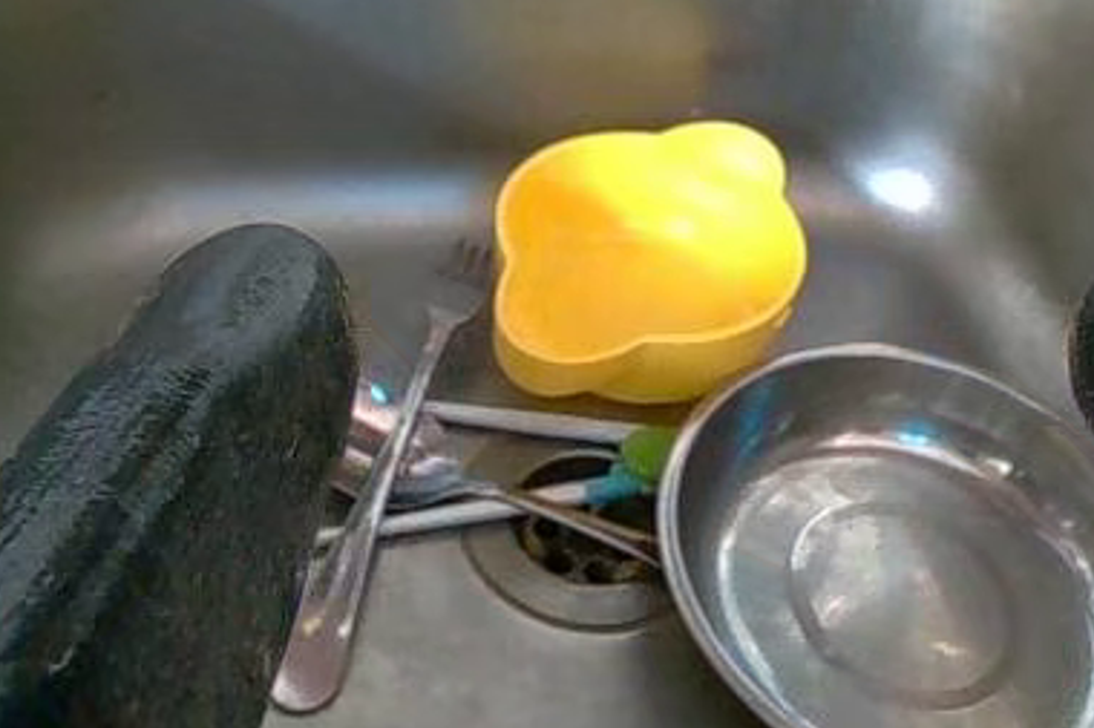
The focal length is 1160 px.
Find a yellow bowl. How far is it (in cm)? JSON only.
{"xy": [652, 243], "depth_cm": 42.0}
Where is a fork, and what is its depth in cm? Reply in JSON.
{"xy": [318, 657], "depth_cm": 31.1}
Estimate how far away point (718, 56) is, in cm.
44.2
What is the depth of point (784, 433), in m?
0.386
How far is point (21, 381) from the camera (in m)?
0.346
